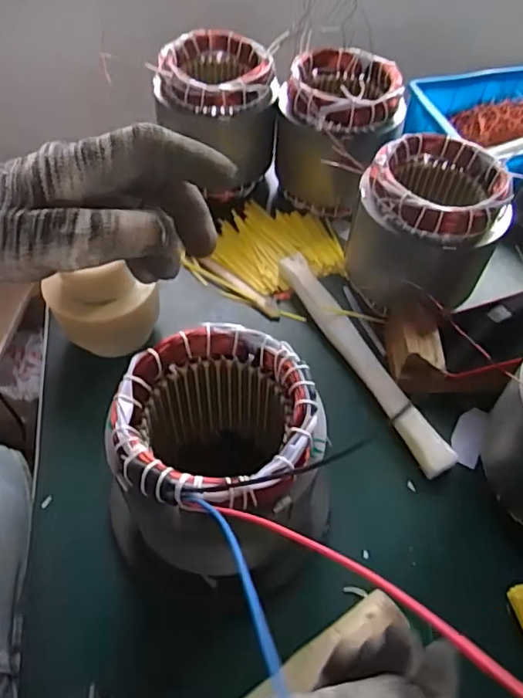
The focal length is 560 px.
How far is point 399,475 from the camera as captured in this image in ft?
1.781

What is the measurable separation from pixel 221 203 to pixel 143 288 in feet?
0.843

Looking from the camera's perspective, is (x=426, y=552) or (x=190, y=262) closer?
(x=426, y=552)

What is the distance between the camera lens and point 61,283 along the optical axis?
1.767 ft

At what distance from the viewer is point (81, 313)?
1.743 feet

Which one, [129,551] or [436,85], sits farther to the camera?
[436,85]

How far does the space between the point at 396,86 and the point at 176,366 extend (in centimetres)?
45.0

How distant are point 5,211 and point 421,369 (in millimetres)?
440

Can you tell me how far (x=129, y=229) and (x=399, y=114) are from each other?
536mm

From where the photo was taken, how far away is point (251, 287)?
0.670 m

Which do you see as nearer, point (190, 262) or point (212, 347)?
point (212, 347)

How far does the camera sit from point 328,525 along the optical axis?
513 millimetres

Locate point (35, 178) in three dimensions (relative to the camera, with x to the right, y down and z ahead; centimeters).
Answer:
(-9.7, -7.3, 23.8)

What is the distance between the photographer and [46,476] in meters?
0.523

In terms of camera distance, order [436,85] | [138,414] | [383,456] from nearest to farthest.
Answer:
[138,414], [383,456], [436,85]

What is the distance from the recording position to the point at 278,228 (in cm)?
72.4

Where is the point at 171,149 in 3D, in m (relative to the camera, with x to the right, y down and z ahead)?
(-0.041, -0.092, 0.255)

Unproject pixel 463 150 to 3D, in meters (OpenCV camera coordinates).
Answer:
(0.217, -0.213, 0.597)

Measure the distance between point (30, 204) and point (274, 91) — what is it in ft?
1.763

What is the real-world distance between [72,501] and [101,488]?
28 mm

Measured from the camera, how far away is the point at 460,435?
569 millimetres

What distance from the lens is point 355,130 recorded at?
650 mm

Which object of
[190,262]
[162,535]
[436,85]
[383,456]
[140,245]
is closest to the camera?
[140,245]
